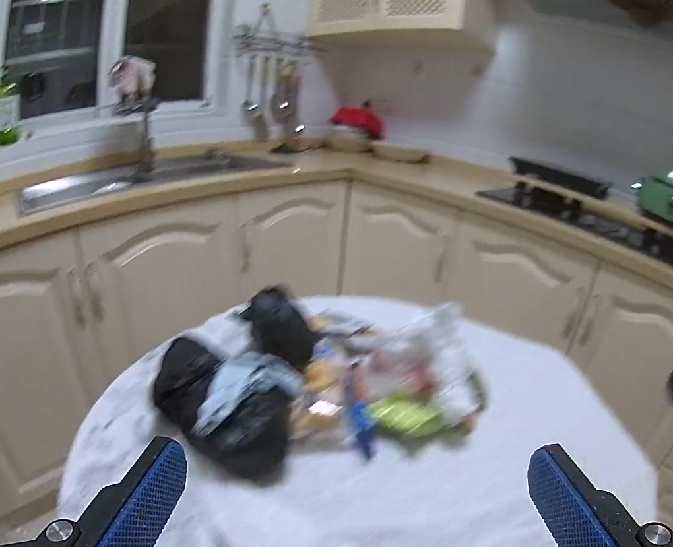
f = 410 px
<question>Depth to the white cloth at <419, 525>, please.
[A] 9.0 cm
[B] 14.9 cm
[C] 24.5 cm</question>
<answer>C</answer>
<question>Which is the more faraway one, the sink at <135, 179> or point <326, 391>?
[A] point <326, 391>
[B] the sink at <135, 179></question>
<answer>B</answer>
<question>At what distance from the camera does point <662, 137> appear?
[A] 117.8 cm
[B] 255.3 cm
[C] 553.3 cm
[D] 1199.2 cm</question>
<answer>A</answer>
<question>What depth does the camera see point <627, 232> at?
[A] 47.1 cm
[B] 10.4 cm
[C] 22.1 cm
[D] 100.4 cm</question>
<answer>D</answer>
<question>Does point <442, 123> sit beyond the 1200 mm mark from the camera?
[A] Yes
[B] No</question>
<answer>A</answer>
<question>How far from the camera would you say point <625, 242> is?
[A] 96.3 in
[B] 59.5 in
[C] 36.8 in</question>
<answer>C</answer>
